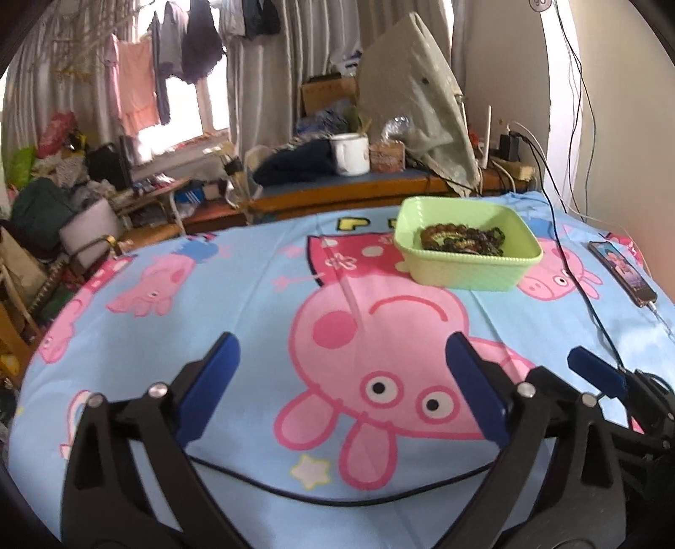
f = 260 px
Measure how much further back the surface at x=150, y=238 is relative to the surface at x=147, y=299. [cm]
Answer: 90.1
What distance separates the surface at x=414, y=378 from the camera? [cm]
Answer: 18.5
From the surface at x=384, y=156, how far is the surface at x=414, y=378? [cm]
Answer: 46.7
Check whether the distance from the camera to the surface at x=384, y=156 is below 100 cm.
Answer: Yes.
Using depth, how far is the surface at x=150, y=238 from the surface at x=296, y=317? [cm]
Answer: 143.2
